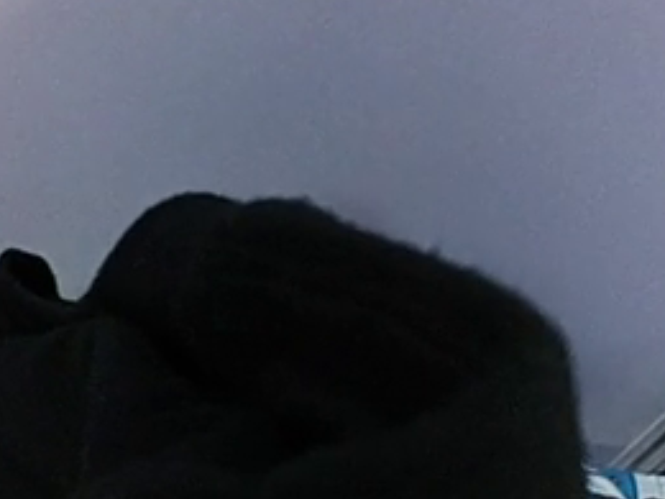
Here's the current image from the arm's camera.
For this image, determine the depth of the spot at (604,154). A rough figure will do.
~41 cm
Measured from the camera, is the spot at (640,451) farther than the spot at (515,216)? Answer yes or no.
yes
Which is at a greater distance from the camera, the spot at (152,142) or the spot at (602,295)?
the spot at (602,295)
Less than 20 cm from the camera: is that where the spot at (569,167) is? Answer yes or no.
no
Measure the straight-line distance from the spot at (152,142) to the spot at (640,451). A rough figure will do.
~41 cm
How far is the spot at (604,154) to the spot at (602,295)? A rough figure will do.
~11 cm
